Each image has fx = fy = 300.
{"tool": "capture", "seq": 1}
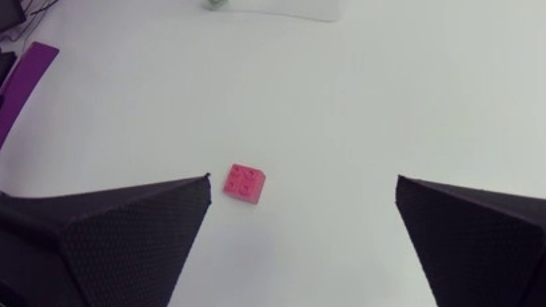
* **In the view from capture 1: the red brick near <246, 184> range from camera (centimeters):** 29
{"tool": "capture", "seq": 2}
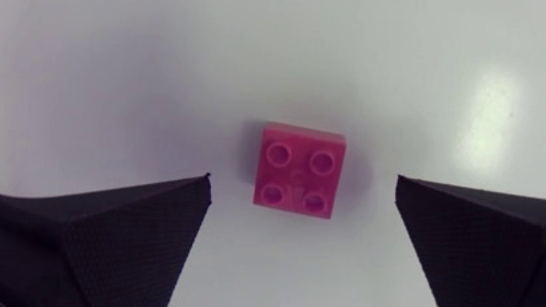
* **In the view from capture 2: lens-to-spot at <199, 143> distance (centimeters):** 14
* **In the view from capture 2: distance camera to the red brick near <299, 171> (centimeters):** 11
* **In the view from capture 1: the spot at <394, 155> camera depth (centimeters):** 29
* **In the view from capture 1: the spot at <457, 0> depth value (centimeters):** 34
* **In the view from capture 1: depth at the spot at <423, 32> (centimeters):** 34
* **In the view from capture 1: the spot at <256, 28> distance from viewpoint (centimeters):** 41
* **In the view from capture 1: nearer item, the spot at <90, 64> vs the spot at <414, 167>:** spot at <414, 167>
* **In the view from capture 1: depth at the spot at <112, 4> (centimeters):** 58
